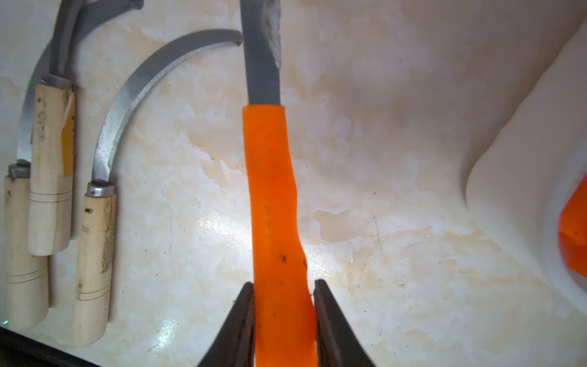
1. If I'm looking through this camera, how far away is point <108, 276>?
~18.1 cm
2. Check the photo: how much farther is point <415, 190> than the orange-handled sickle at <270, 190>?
~9.3 cm
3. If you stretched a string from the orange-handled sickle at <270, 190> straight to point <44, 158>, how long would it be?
~19.8 cm
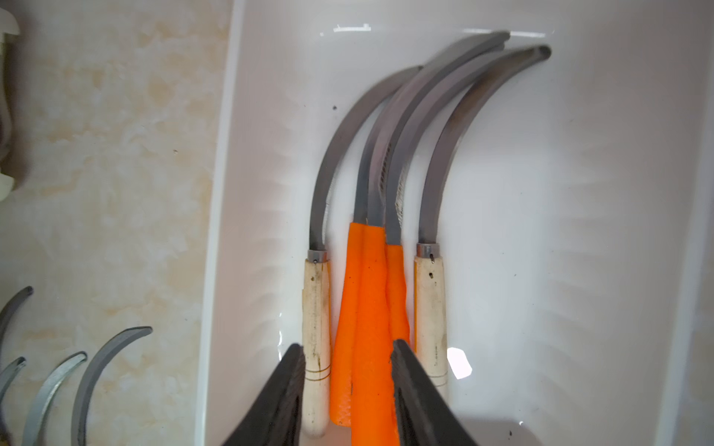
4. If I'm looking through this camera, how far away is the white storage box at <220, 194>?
~15.6 cm
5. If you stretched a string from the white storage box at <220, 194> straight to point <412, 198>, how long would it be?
~13.8 cm
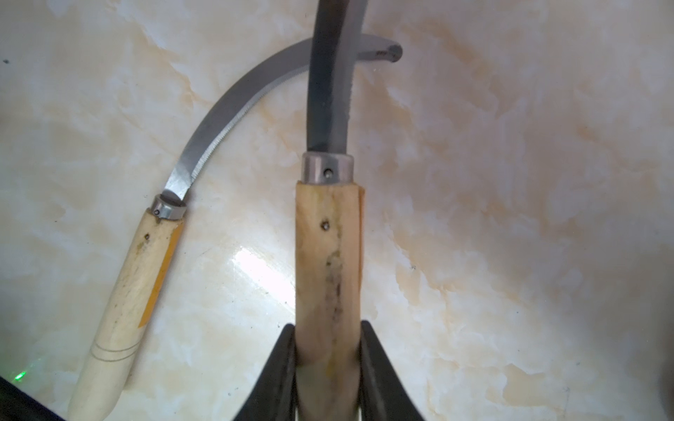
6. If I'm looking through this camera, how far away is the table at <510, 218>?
~15.6 cm
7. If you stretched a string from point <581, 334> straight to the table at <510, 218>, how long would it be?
~9.6 cm
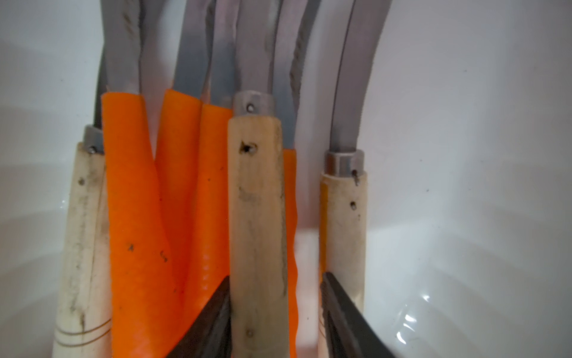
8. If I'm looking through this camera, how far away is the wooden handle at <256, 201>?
~6.7 cm
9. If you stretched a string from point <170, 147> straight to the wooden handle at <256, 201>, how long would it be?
~4.4 cm
